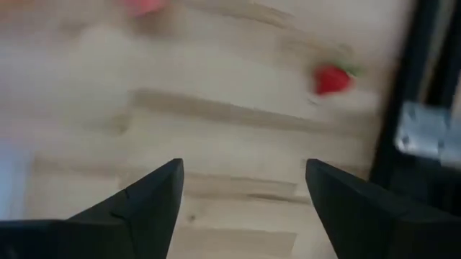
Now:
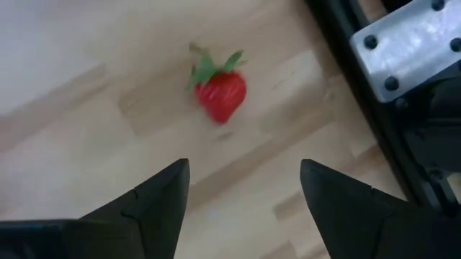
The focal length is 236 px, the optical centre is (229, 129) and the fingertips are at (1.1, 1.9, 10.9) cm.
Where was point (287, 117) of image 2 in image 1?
[343, 120]
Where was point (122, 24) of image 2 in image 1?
out of view
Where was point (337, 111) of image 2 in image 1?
[365, 135]
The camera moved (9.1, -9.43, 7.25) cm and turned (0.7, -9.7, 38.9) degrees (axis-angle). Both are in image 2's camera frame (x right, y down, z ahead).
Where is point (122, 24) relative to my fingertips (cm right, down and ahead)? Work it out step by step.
In image 1: out of view, so can't triangulate
Estimated depth ≈ 15.6 cm
Right of the camera = (x − centre x) × depth / focal length = (122 − 229) × 15.6 / 236 = -7.1 cm
Down from the camera = (y − centre y) × depth / focal length = (24 − 129) × 15.6 / 236 = -6.9 cm
From the fingertips = (right, down, depth) − fingertips = (-7.1, -6.9, 15.6) − (1.1, 1.9, 10.9) = (-8.2, -8.8, 4.7) cm
Between the fingers? no
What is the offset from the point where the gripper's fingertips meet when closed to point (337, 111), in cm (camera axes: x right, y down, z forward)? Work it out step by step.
In image 1: (365, 135)
Lens distortion: small
Without the rotation = (365, 135) rotated by (-0.7, 9.7, -38.9) degrees = (391, 28)
Parallax in y = 28 − 111 = -83 px
Pixels from centre = 28 − 129 = -101 px
Depth = (focal length × move down − pixels from centre × move ahead) / parallax = (236 × (-9.43) − (-101) × 7.25) / (-83) = (-2225.48 − (-732.25)) / (-83) = -1493.23 / (-83) = 18.0 cm
Right of the camera = (x − centre x) × depth / focal length = (337 − 229) × 18.0 / 236 = 8.2 cm
Down from the camera = (y − centre y) × depth / focal length = (111 − 129) × 18.0 / 236 = -1.4 cm
From the fingertips = (right, down, depth) − fingertips = (8.2, -1.4, 18.0) − (1.1, 1.9, 10.9) = (7.1, -3.3, 7.1) cm
Between the fingers? no
